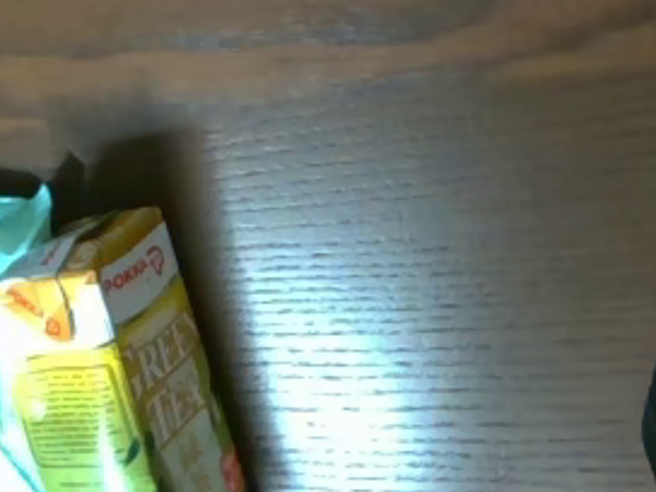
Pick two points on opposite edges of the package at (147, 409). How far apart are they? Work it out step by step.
Actual span ≈ 5.8 cm
Edges: (30, 446), (212, 390)
Apparent span = √((212 − 30)² + (446 − 390)²) = 190 px
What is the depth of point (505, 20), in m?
0.215
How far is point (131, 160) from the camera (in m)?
0.254
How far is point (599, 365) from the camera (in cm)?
23.0
